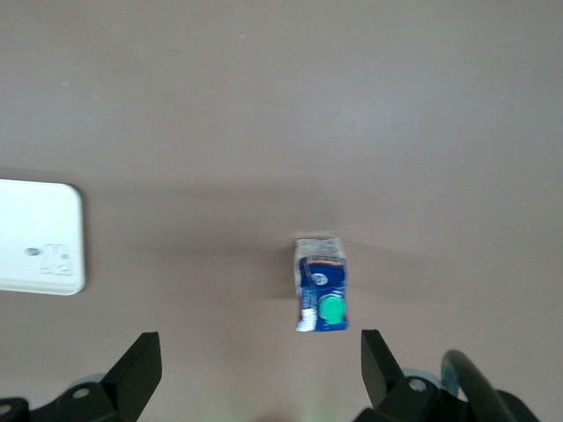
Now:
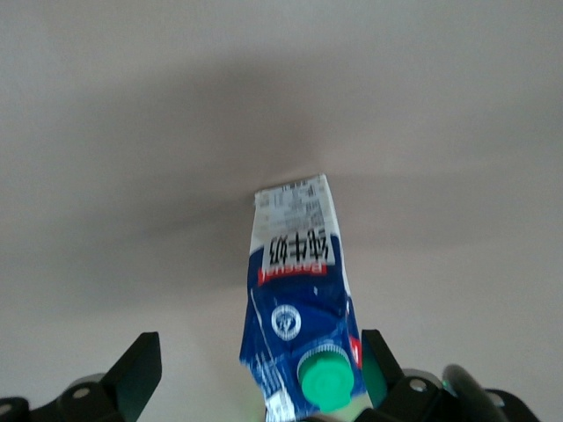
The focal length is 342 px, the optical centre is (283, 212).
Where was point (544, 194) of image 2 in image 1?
[459, 278]
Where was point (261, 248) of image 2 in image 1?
[305, 257]
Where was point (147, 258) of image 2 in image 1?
[220, 265]
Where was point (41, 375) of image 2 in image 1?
[104, 340]
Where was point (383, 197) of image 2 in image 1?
[368, 259]
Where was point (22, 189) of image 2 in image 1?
[168, 206]
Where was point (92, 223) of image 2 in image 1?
[197, 235]
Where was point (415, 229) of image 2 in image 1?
[384, 284]
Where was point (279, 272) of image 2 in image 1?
[316, 263]
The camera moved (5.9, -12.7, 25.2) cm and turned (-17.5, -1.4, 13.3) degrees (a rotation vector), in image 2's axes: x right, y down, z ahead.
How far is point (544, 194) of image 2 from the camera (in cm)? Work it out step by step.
Same point in image 1: (459, 278)
Lens distortion: small
With the camera's turn undone = (459, 278) rotated by (17.5, 1.4, -13.3) degrees = (469, 130)
Shift in x = 469 − 544 = -75 px
Pixels from centre = 469 − 283 = 186 px
Depth = (focal length × move right − pixels from centre × move ahead) ÷ shift = (342 × 5.9 − 186 × 25.2) ÷ (-75) = (2017.8 − 4687.2) ÷ (-75) = -2669.4 ÷ (-75) = 35.6 cm
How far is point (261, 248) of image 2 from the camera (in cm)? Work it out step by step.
Same point in image 1: (305, 257)
Lens distortion: small
With the camera's turn undone = (305, 257) rotated by (17.5, 1.4, -13.3) degrees = (311, 145)
Shift in y = 145 − 248 = -103 px
Pixels from centre = 145 − 212 = -67 px
Depth = (focal length × move down − pixels from centre × move ahead) ÷ shift = (342 × (-12.7) − (-67) × 25.2) ÷ (-103) = (-4343.4 − (-1688.4)) ÷ (-103) = -2655 ÷ (-103) = 25.8 cm
